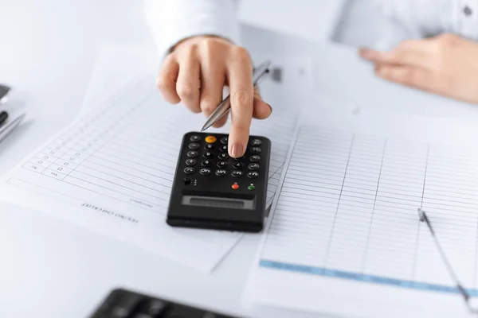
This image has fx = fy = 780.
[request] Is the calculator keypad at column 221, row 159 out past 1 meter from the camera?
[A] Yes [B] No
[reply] B
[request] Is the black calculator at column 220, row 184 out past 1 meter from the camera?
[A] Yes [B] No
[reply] B
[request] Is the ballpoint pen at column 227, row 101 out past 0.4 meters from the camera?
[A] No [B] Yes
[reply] B
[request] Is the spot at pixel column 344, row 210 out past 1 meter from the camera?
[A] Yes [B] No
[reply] B
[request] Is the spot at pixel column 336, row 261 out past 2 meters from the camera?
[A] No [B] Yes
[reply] A
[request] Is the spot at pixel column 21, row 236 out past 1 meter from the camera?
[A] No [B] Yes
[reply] A
